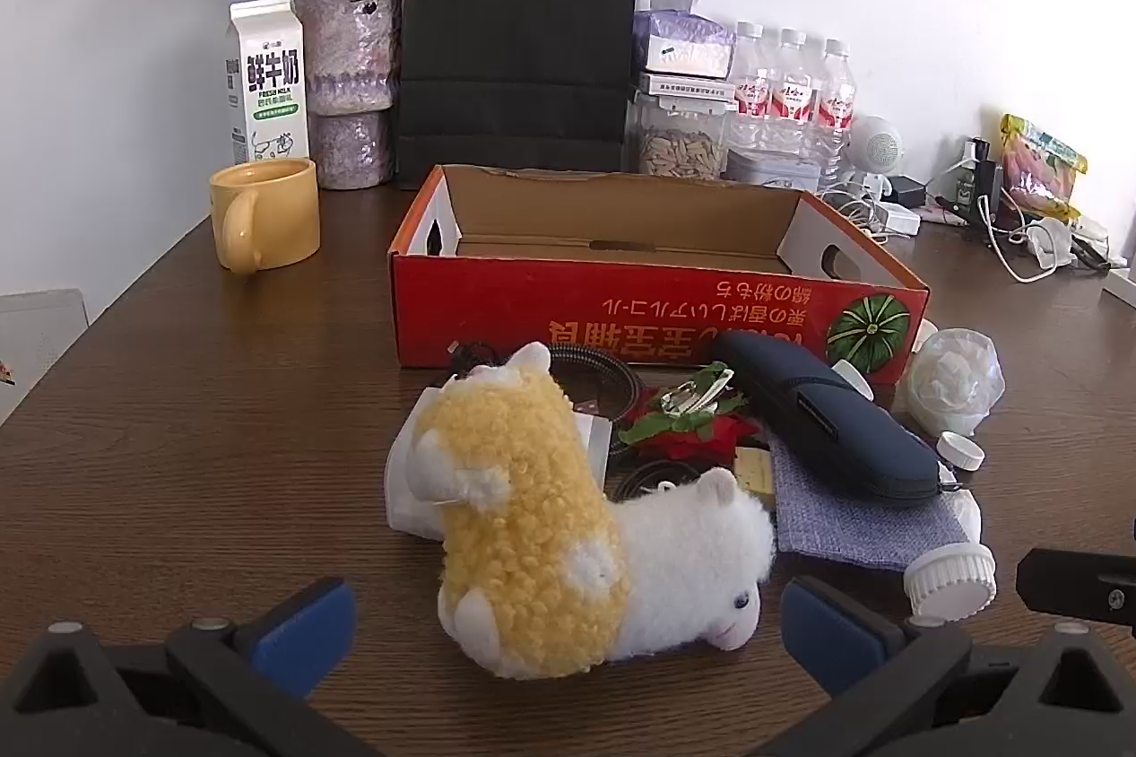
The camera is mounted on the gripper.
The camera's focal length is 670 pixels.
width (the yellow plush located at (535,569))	5 centimetres
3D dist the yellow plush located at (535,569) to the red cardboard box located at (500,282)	20 centimetres
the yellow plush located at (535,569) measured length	10 centimetres
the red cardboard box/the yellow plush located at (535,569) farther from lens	the red cardboard box
